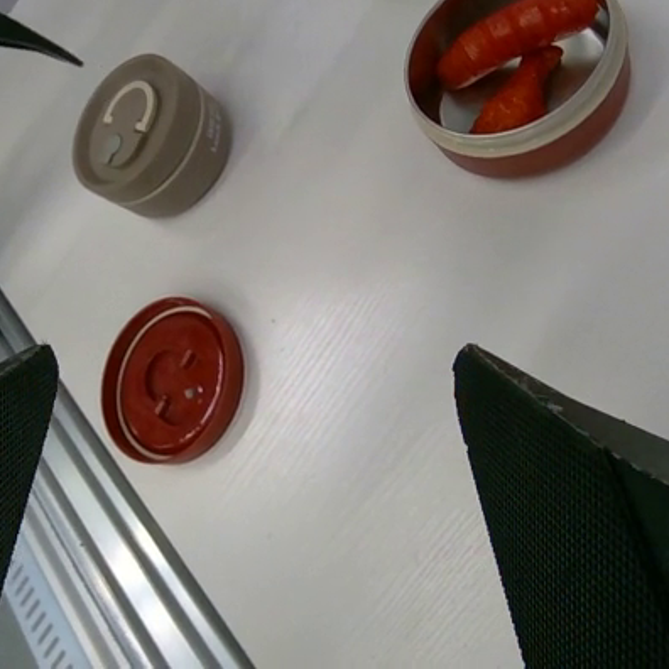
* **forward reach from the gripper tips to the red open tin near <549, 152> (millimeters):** 189
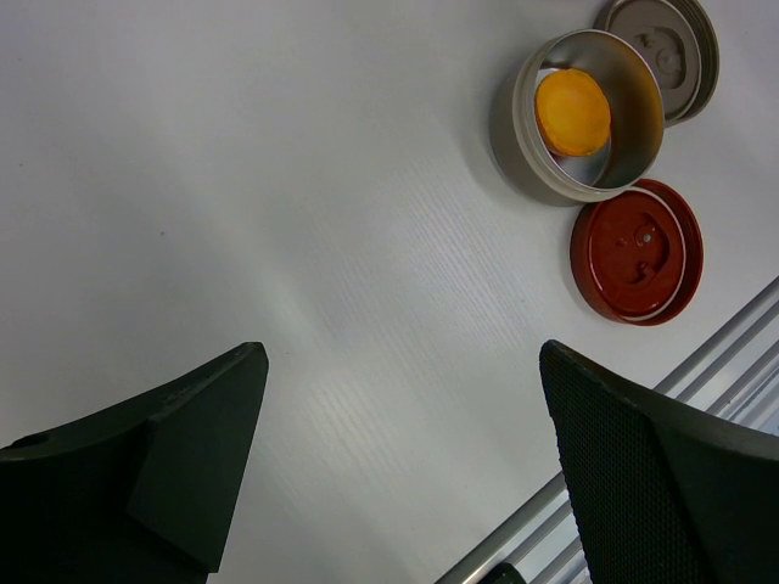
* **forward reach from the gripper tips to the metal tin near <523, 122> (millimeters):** 203
